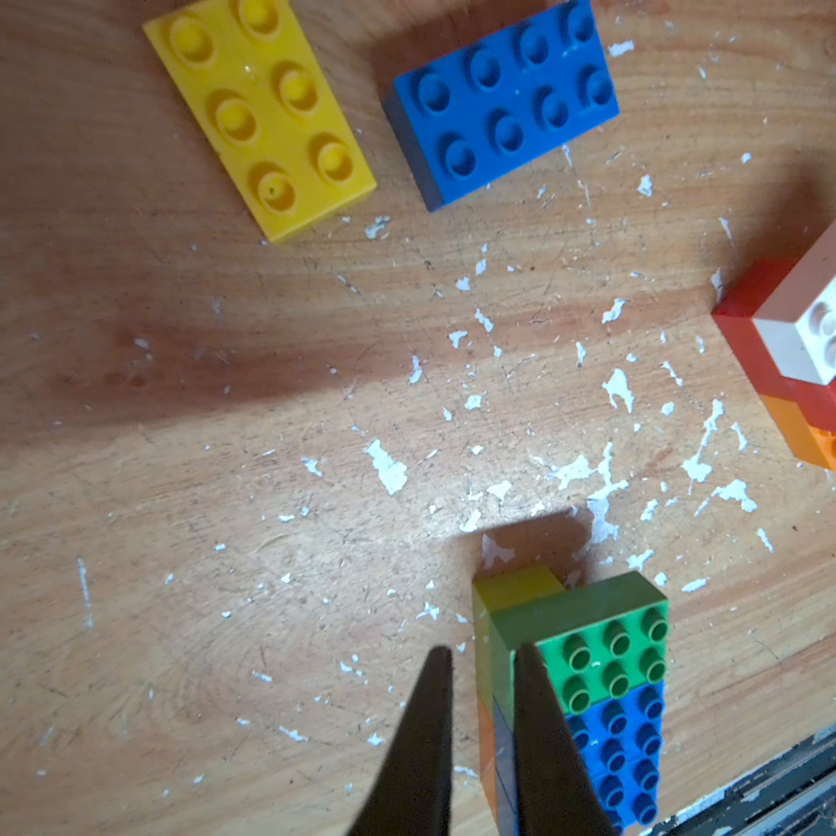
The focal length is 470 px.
Does the right side of the frame lie nearer to the lime-green studded plastic brick at (598, 628) than the left side does? -> yes
If they were matching objects, which would take up more pixels in this wrist-camera shot, the yellow brick at (235, 53) or the lime-green studded plastic brick at (598, 628)? -> the yellow brick
Would a person facing the camera need to reach to their right to get the lime-green studded plastic brick at (598, 628)? -> no
Turning the picture 90 degrees clockwise into portrait, which half would hold the yellow brick at (235, 53), the top or bottom? -> top
Which way should the camera pan to push the yellow brick at (235, 53) further from the centre of the view, right or left? -> right
When handing tools across in bottom-to-top image order, which of the yellow brick at (235, 53) or the lime-green studded plastic brick at (598, 628) passes over last? -> the yellow brick
